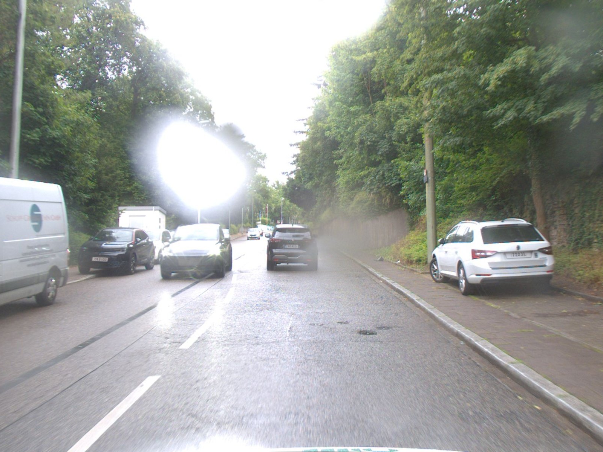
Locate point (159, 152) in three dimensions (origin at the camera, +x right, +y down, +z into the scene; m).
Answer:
(-12.81, -6.30, 55.23)

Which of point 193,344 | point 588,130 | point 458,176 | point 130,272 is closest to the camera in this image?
point 193,344

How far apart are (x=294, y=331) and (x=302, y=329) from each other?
28 cm

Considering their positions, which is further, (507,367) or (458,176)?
(458,176)

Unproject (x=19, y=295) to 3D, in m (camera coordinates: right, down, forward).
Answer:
(-5.08, 1.19, 11.10)

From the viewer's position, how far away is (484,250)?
12052 mm

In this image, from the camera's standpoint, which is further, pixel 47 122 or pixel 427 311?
pixel 47 122

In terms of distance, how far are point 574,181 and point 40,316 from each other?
1291 centimetres

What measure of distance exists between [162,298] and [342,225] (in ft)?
141

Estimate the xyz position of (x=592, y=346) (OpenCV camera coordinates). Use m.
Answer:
(3.47, 1.37, 7.18)

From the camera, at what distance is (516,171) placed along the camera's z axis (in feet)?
55.8

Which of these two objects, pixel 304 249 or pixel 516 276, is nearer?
pixel 516 276

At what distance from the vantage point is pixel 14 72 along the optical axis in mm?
19874

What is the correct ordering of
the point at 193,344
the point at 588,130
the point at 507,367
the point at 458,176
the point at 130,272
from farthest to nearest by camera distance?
the point at 458,176, the point at 130,272, the point at 588,130, the point at 193,344, the point at 507,367

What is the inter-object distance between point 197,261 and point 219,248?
2.48ft

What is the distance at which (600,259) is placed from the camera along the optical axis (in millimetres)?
12284

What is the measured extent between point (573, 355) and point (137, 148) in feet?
167

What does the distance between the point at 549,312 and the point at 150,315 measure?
6818 mm

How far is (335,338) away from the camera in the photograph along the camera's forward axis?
8.64m

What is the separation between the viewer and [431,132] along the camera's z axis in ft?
54.6

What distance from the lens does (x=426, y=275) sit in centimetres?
1759

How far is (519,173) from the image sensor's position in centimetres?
1844

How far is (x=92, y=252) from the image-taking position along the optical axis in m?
20.0
